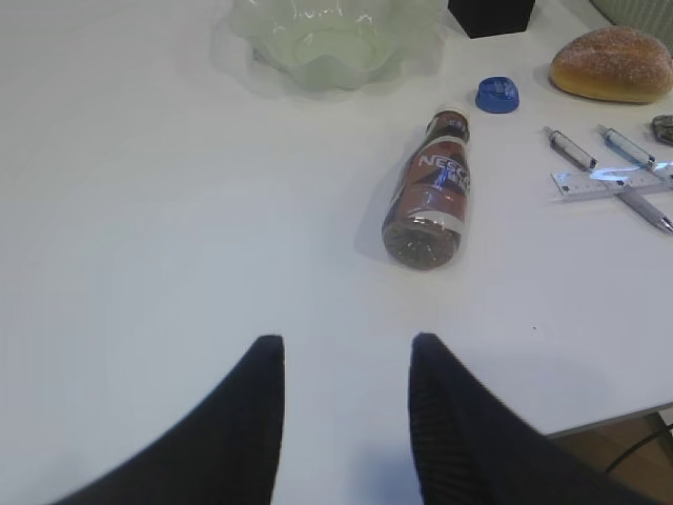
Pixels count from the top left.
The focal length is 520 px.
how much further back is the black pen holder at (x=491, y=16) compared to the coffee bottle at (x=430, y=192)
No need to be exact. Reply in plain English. With the coffee bottle at (x=430, y=192) set to zero depth, the black pen holder at (x=491, y=16) sits at 8 inches.
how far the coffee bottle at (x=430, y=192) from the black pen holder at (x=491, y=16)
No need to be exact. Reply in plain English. The coffee bottle at (x=430, y=192) and the black pen holder at (x=491, y=16) sit about 13 inches from each other.
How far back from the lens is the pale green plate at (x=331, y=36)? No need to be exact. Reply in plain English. From the viewpoint of this photo, the pale green plate at (x=331, y=36) is 23 inches away.
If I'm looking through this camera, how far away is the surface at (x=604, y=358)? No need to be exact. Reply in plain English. Along the camera's viewing axis, the surface at (x=604, y=358) is 14 inches out.
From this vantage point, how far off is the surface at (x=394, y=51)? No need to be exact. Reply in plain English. The camera is separated from the surface at (x=394, y=51) by 22 inches.
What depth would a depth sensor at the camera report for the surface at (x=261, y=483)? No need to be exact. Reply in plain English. From the viewpoint of this photo, the surface at (x=261, y=483) is 4 inches away.
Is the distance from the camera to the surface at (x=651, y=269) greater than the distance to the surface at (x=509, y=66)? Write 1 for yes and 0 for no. 0
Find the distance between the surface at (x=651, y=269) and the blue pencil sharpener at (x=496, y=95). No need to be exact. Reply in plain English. The Euclidean distance from the surface at (x=651, y=269) to the blue pencil sharpener at (x=496, y=95) measures 8 inches.
